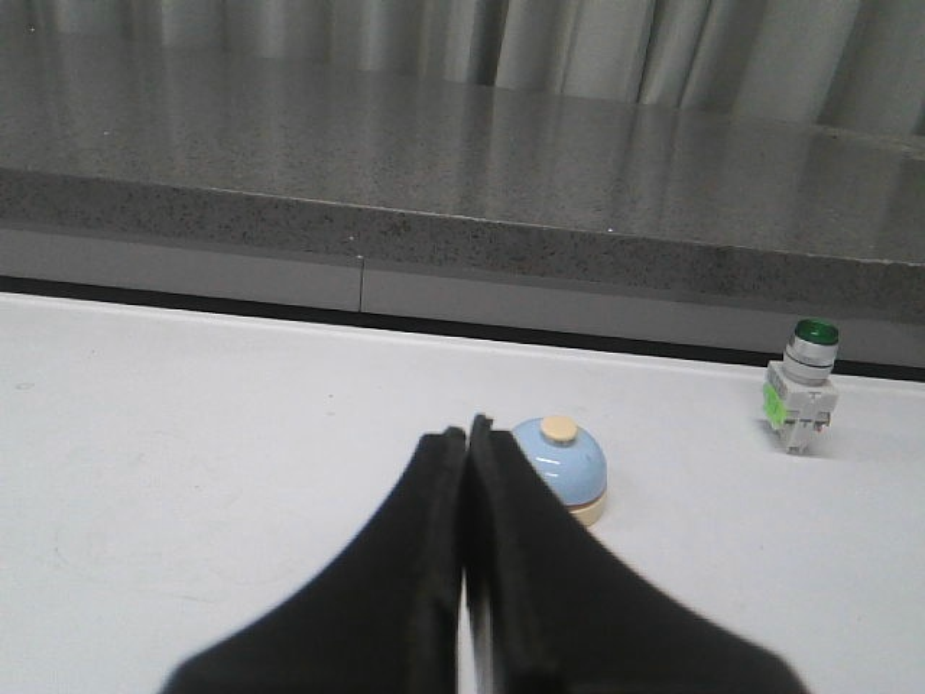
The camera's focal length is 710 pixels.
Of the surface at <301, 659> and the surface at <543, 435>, the surface at <543, 435> is lower.
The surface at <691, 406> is 0 mm above the table.
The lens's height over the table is 255 mm.
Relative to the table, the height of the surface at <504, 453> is 188 mm.
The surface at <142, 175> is 96 mm above the table.
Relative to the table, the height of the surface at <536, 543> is 197 mm.
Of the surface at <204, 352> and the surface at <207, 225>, the surface at <204, 352> is lower.
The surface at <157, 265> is 32 mm above the table.
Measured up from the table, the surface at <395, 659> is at 203 mm.
